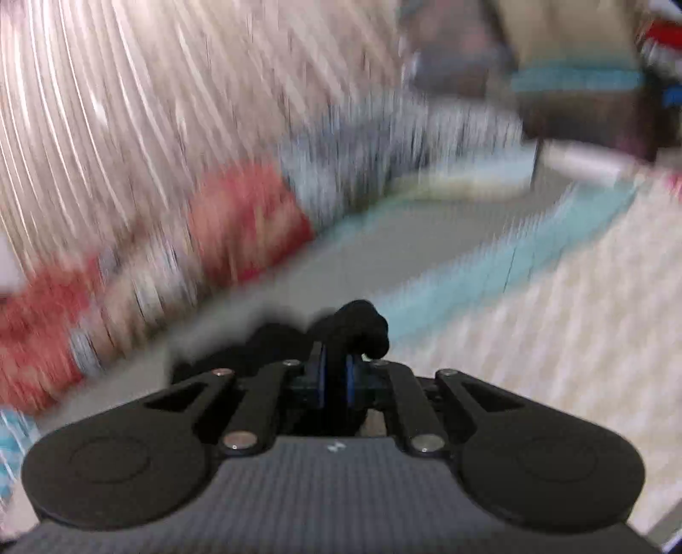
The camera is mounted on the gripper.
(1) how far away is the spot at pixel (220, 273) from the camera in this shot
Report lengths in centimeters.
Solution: About 60.6 centimeters
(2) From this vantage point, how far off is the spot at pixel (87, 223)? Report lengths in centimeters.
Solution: About 106.9 centimeters
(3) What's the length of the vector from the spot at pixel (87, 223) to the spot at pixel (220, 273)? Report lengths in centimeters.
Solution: About 98.8 centimeters
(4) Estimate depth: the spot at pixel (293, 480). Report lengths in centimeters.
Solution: About 4.6 centimeters
